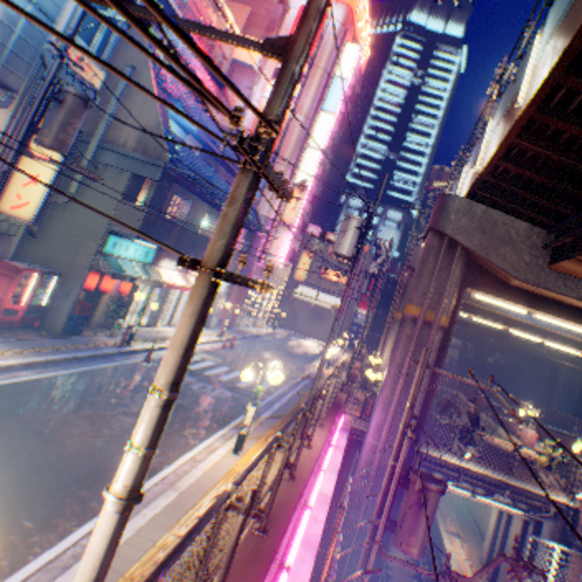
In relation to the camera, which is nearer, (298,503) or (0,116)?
(298,503)

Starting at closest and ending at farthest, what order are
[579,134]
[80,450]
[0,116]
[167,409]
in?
[167,409] → [579,134] → [80,450] → [0,116]

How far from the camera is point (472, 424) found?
22532 millimetres

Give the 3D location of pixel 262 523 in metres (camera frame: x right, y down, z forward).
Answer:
(-0.30, 3.08, 8.02)

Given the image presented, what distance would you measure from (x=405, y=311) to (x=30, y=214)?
1261 cm

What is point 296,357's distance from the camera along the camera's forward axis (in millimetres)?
40107

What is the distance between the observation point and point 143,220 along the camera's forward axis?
2137 cm

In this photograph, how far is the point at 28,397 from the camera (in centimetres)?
1449

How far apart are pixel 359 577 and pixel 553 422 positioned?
158 feet

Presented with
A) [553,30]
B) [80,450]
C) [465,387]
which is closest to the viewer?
[553,30]

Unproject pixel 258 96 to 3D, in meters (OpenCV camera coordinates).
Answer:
(-2.60, -16.44, 43.19)

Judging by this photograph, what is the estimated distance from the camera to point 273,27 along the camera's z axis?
43.3m

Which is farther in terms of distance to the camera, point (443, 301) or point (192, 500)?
point (443, 301)

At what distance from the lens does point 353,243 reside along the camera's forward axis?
20.5 metres

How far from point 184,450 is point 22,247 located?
12.3 metres

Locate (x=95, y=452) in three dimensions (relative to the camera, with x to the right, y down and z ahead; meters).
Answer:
(-3.91, 3.17, 12.45)

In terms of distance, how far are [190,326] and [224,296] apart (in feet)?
113

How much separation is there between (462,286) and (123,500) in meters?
16.7

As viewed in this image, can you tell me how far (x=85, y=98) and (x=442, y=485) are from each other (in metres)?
13.0

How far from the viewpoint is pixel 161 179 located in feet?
70.0

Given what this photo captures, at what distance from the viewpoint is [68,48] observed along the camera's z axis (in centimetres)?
1366

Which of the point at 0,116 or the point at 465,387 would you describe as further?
the point at 465,387

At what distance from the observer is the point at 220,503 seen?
16.9 ft
